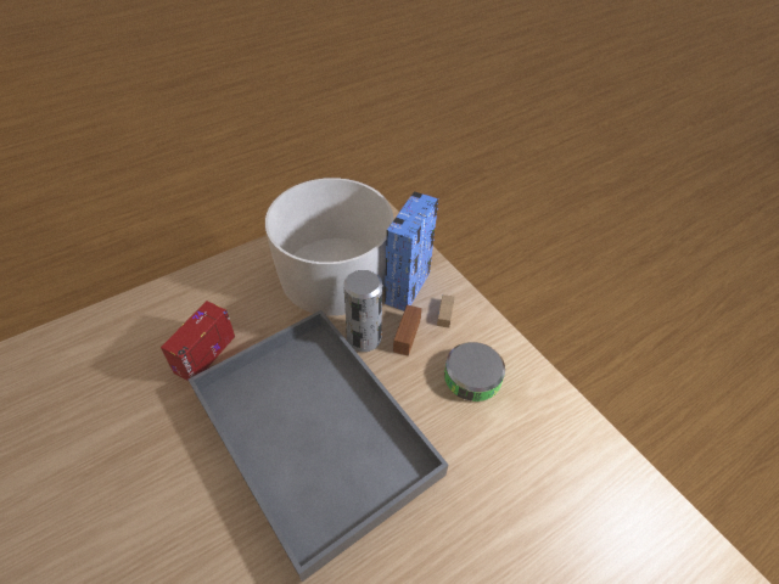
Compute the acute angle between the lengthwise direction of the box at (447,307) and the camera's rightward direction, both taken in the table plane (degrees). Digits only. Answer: 78
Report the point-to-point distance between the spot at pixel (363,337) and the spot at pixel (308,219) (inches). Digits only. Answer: 10.3
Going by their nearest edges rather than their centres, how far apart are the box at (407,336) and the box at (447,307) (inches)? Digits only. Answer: 1.0
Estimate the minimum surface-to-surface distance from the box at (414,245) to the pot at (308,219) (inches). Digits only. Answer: 0.3
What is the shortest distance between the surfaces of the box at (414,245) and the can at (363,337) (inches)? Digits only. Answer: 2.0
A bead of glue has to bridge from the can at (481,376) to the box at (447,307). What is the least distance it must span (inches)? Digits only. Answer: 2.0
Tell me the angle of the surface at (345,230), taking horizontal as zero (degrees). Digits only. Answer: 84
